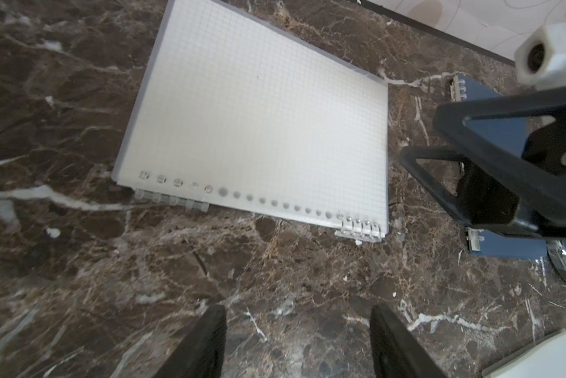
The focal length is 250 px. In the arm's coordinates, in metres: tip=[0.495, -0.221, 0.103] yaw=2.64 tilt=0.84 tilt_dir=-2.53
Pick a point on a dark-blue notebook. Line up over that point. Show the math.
Dark-blue notebook: at (507, 252)
Going straight down, the gripper lands at: (242, 287)
Offset right in the image ≈ 0.314 m
Offset up in the image ≈ 0.017 m
Image right, in the arm's axes = (cos(yaw), sin(yaw)) = (cos(2.64), sin(2.64)) = (-0.877, 0.481)
Image up, in the arm's axes = (-sin(yaw), cos(yaw)) = (-0.481, -0.877)
Move = offset right · image right + offset up · image up = 0.314 · (-0.877, 0.481) + 0.017 · (-0.481, -0.877) = (-0.284, 0.136) m
Target = tip + move = (0.495, -0.221) + (-0.284, 0.136) = (0.211, -0.085) m
Length of the move = √((-0.284)² + 0.136²) = 0.315 m
Lined up to begin with (within 0.02 m)? 0.315 ≥ 0.02, so no
